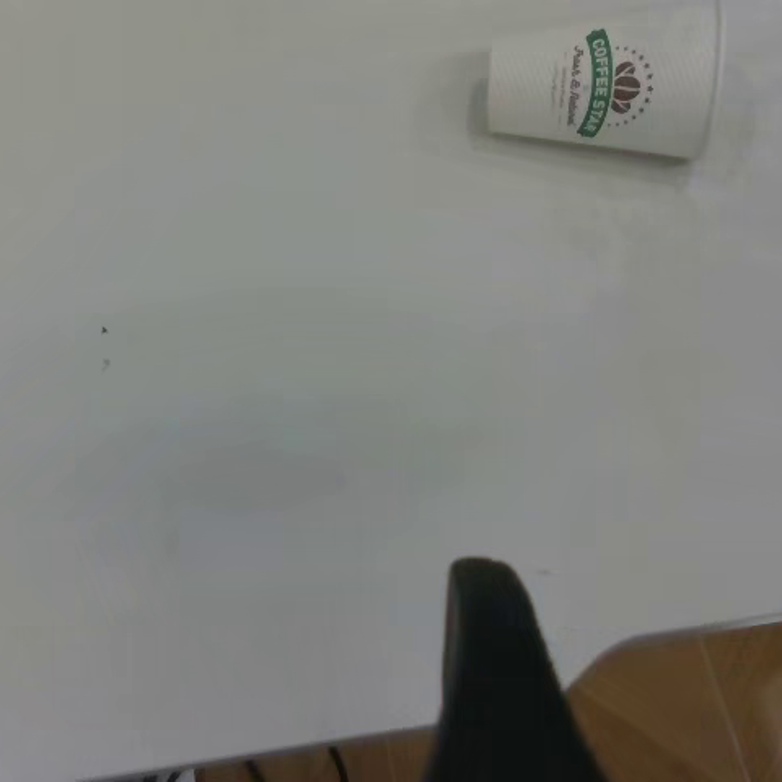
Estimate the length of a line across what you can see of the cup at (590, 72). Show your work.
Actual size ≈ 11.9 cm
Edge pixels: (491, 66), (719, 80)
Size in pixels = √((719 − 491)² + (80 − 66)²) = 228 px
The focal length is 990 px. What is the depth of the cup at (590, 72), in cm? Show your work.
Depth = focal length × actual size ÷ size in pixels = 990 × 11.9 ÷ 228 = 51.7 cm
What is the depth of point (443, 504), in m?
0.50
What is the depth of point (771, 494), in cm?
48.8
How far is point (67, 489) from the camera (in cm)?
51.2
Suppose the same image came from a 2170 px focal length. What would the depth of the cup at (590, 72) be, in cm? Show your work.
Depth = focal length × actual size ÷ size in pixels = 2170 × 11.9 ÷ 228 = 113.3 cm
